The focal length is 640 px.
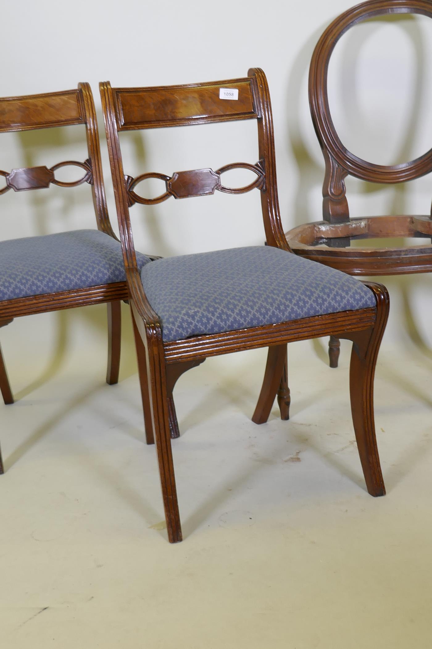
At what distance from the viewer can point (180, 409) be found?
2016 millimetres

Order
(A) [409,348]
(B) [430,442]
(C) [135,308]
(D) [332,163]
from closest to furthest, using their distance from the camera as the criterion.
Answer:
(C) [135,308] → (B) [430,442] → (D) [332,163] → (A) [409,348]

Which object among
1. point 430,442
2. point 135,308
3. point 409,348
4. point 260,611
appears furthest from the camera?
point 409,348

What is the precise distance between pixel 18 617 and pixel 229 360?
4.42ft

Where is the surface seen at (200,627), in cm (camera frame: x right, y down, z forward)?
(-3, 52, 111)

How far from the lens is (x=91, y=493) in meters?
1.56

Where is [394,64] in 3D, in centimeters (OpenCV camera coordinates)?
(63, -91, 224)

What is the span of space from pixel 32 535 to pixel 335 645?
0.70 m

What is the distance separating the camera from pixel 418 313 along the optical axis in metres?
2.45

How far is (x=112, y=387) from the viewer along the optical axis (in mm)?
2213

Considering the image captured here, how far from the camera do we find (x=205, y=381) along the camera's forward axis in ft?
7.28

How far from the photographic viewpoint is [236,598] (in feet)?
3.84

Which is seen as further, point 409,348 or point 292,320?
point 409,348

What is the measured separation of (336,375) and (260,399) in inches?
17.9

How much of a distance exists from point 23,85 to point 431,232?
1.44m

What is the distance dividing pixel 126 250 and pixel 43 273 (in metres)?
0.21

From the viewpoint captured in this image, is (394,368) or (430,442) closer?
(430,442)

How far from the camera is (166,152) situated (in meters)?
2.28

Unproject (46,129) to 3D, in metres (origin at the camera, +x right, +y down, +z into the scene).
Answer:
(-0.60, -0.68, 2.25)

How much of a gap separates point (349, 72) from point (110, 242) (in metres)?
1.10

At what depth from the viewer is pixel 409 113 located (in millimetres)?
2291

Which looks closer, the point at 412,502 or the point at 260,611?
the point at 260,611

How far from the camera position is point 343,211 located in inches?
81.0
